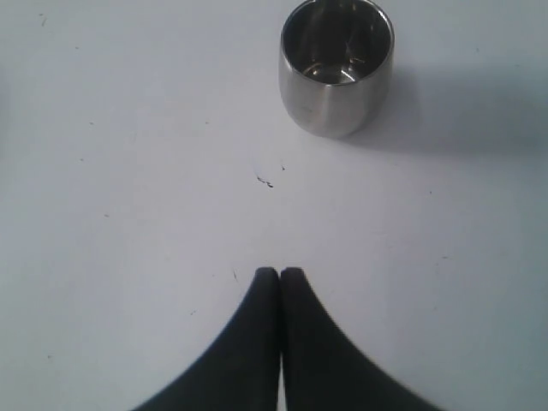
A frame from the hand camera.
**Question:** What is the depth value of the spot at pixel (274, 152)? (Unit: cm)
**Answer:** 31.8 centimetres

**Question:** Range to the spot at pixel (456, 17)? (Unit: cm)
**Answer:** 35.0 centimetres

**Question:** Could you check which is nearer to the camera, the spot at pixel (402, 374) or the spot at pixel (247, 14)?
**Answer:** the spot at pixel (402, 374)

**Question:** So is the spot at pixel (414, 51) further from the camera than 20 centimetres, would you say? Write 1 for yes and 0 for no.
**Answer:** 1

**Question:** Report the depth value at the spot at pixel (86, 291). (Unit: cm)
**Answer:** 28.9 centimetres

**Question:** depth from camera for the spot at pixel (218, 256)
(Unit: cm)
**Answer:** 29.0 centimetres

